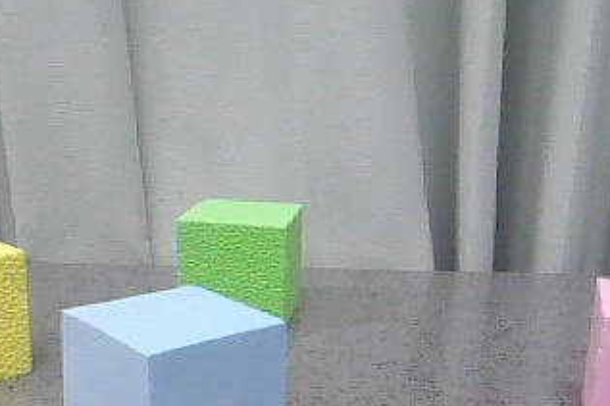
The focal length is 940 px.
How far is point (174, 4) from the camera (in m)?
0.610
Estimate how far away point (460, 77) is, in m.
0.636
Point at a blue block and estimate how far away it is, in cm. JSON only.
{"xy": [176, 374], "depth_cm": 31.8}
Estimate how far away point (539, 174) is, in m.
0.673
